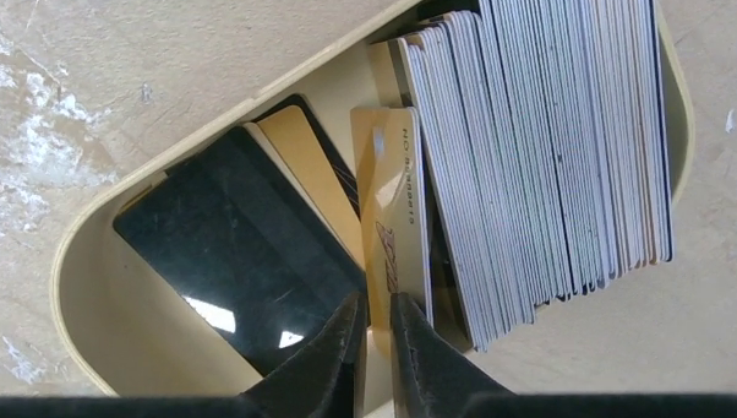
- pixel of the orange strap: not visible
- pixel of the tan oval tray: column 98, row 313
- the spot at pixel column 648, row 286 distance from the spot at pixel column 689, row 294: 2.2 cm
- range to the spot at pixel column 322, row 175: 18.2 cm
